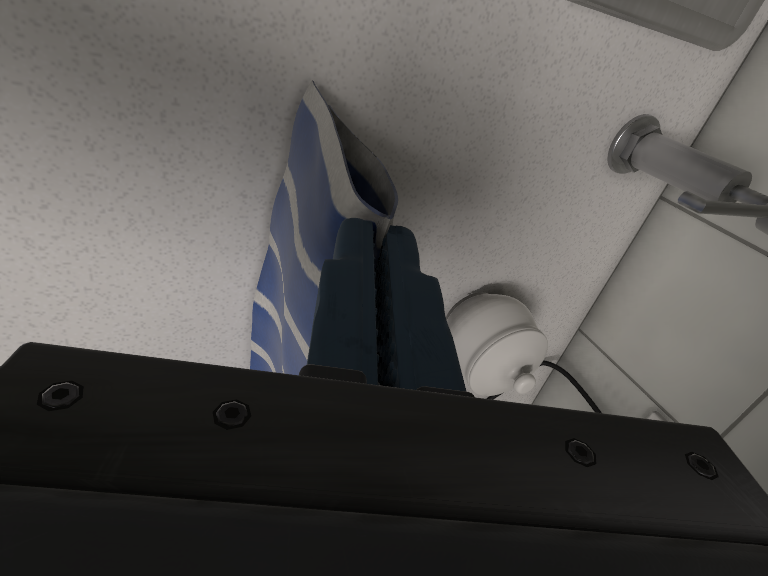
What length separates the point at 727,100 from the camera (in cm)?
37.3

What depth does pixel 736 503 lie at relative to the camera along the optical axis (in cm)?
6.4

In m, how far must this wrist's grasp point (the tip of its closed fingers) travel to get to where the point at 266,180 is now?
0.149

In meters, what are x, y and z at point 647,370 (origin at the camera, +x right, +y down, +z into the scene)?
(0.267, 0.084, 0.444)

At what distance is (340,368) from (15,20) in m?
0.226

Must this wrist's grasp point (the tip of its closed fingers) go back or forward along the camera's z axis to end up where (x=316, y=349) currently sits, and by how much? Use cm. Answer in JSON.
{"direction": "back", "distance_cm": 6.3}

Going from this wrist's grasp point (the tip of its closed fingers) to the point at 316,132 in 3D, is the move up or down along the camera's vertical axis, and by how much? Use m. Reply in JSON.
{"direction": "up", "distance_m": 0.060}

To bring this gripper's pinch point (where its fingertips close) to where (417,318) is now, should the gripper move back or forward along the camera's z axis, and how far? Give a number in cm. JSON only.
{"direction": "back", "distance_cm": 4.7}

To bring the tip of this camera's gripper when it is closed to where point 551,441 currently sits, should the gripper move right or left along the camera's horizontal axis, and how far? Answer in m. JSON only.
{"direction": "right", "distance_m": 0.029}

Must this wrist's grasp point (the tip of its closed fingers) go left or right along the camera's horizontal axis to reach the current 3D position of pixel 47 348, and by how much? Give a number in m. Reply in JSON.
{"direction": "left", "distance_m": 0.042}

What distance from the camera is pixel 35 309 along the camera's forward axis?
0.267 meters

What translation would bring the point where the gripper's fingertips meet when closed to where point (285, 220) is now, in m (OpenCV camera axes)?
(-0.053, -0.025, 0.100)

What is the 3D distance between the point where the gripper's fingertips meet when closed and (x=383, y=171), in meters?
0.043

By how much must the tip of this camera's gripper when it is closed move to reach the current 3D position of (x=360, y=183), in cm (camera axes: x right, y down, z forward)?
(-0.7, -3.4, 4.9)

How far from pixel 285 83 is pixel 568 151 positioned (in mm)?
229

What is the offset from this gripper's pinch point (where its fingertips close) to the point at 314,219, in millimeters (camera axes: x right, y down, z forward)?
(-24, -13, 24)

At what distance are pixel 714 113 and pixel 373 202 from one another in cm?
37.1

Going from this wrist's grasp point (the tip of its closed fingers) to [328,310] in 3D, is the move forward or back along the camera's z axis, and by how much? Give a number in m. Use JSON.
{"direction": "back", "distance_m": 0.051}

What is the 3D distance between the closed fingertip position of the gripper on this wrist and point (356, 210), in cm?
1.5

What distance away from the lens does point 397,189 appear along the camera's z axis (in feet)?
1.023
